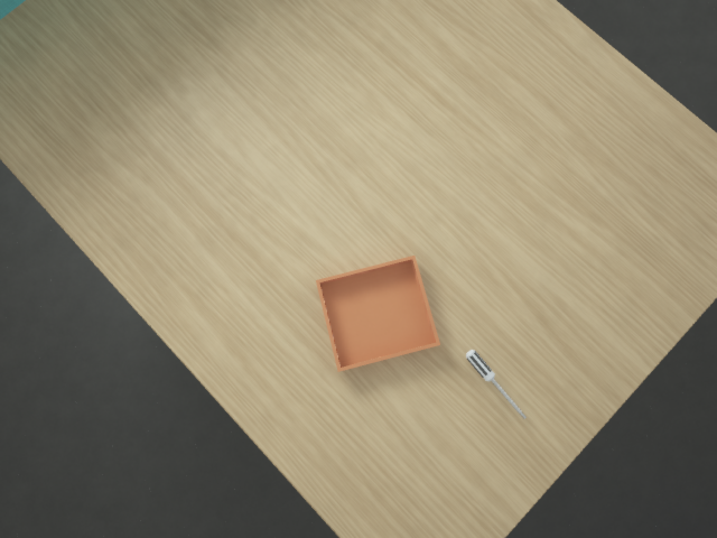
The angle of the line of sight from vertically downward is 11 degrees.
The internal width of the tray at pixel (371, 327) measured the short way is 12 centimetres.
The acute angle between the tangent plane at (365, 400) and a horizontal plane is 0 degrees.
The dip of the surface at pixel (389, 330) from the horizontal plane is 0 degrees.
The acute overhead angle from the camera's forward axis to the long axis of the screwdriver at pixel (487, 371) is 39 degrees.
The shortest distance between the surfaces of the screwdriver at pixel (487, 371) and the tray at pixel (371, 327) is 4 centimetres.
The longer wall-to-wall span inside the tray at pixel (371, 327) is 14 centimetres.
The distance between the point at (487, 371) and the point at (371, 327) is 17 centimetres.
